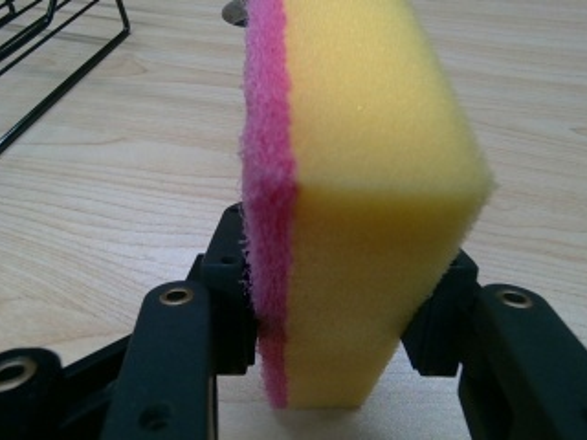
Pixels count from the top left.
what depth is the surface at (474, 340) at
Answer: Roughly 7.3 cm
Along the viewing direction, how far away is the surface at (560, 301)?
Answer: Roughly 15.3 cm
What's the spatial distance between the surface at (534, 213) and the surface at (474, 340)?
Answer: Roughly 13.1 cm
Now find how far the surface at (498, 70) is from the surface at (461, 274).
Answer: Roughly 21.8 cm
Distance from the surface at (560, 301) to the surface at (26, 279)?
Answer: Roughly 21.5 cm
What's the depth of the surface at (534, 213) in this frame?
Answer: Roughly 17.9 cm
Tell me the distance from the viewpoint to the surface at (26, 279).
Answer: Roughly 16.6 cm
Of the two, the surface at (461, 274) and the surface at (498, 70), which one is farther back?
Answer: The surface at (498, 70)
